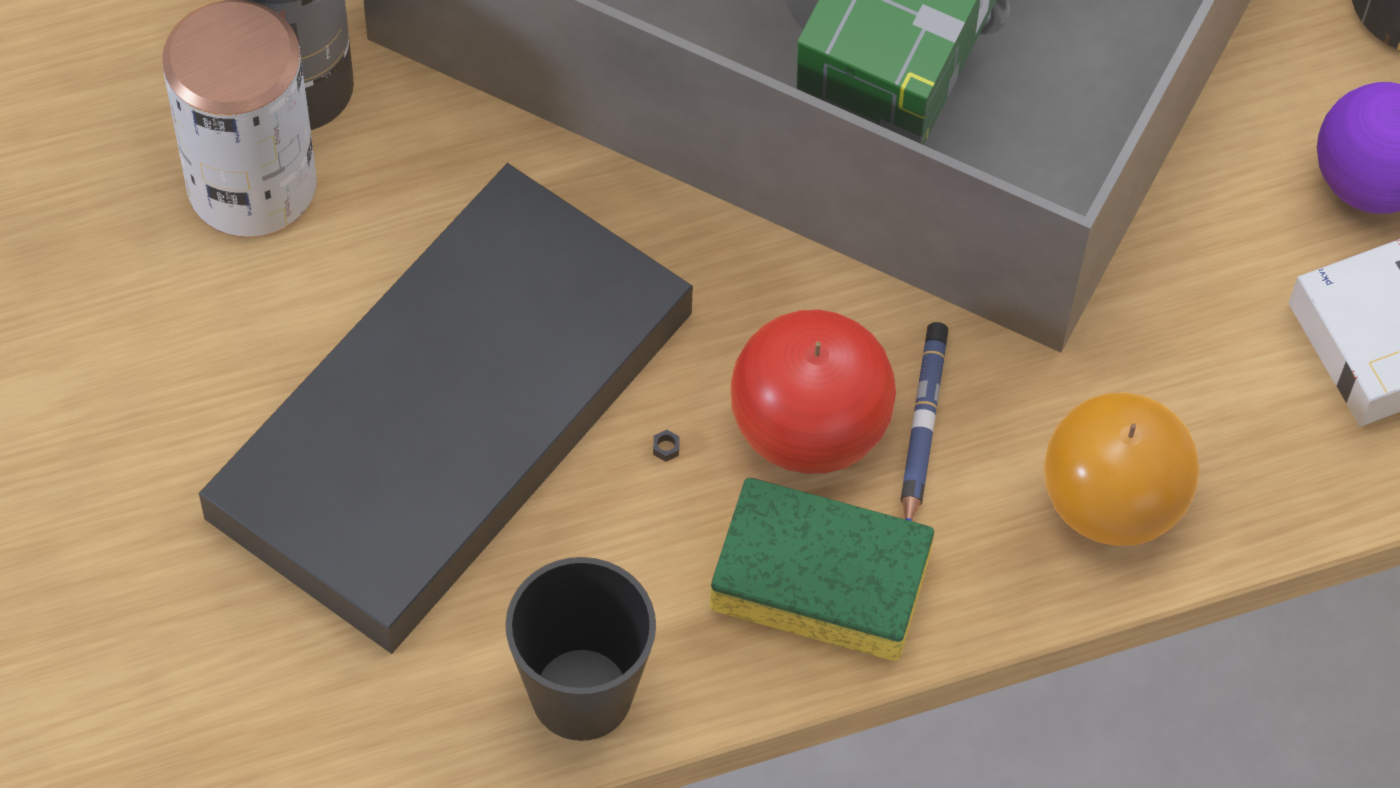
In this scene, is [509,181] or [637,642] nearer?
[637,642]

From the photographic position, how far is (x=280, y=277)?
5.827ft

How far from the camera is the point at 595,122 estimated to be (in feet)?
5.914

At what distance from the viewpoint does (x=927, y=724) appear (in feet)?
7.839

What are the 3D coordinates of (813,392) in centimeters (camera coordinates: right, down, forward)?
(5.4, -0.1, 167.2)

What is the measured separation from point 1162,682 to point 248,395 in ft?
2.883

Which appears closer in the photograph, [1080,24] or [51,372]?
[51,372]

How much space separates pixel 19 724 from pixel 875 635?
15.94 inches

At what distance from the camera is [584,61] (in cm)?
175.9

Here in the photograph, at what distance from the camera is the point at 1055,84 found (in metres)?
1.840

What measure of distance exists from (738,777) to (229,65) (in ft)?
2.733

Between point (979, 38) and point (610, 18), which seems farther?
point (979, 38)

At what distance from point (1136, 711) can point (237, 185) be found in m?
0.901

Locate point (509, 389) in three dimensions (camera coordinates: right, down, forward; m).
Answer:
(-0.093, -0.002, 1.715)

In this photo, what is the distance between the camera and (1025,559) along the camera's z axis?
5.613ft

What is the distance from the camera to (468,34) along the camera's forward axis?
1.792 metres

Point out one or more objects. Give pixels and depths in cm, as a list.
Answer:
- pen (924, 418): 173.4 cm
- sponge (821, 568): 167.4 cm

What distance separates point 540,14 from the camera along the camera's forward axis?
1743mm
